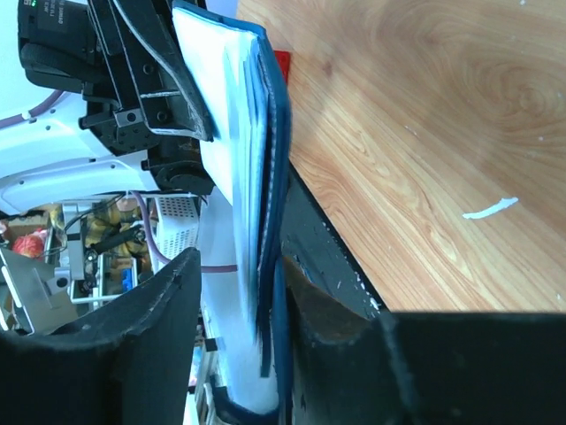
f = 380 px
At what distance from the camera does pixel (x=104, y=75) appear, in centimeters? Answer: 30.8 cm
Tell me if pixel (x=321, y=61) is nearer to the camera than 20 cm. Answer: no
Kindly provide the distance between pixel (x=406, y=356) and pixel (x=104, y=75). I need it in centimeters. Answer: 34.4 cm
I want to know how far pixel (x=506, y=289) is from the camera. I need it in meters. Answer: 0.205 m
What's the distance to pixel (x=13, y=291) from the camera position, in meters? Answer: 0.651 m
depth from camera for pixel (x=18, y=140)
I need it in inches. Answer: 13.9 in
